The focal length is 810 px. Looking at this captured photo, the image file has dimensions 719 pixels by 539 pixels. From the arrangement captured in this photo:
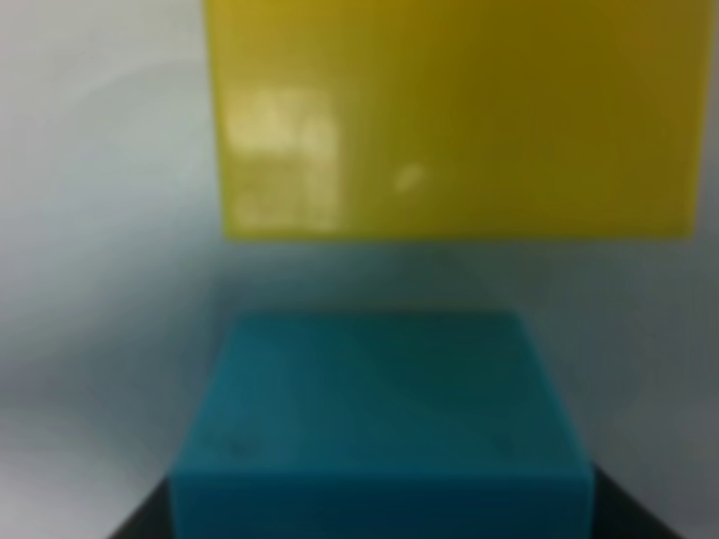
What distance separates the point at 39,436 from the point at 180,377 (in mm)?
24

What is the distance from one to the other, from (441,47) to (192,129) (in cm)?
3.4

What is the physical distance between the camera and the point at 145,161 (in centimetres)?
10.4

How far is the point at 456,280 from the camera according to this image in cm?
11.0

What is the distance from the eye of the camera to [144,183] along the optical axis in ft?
0.346

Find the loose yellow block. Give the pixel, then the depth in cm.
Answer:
(458,78), 9.2 cm

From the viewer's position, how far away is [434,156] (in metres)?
0.094

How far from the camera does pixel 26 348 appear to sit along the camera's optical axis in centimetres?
11.4

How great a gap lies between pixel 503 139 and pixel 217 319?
1.83 inches

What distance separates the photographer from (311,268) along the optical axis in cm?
11.0

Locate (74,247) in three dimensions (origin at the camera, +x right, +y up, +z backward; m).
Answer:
(-0.038, 0.003, -0.109)

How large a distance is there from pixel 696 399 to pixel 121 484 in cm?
8.2

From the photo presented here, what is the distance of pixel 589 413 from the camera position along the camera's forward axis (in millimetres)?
112

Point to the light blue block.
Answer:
[378,454]

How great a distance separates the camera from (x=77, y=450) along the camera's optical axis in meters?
0.118

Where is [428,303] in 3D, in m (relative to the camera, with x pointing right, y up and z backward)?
(0.009, -0.005, -0.111)
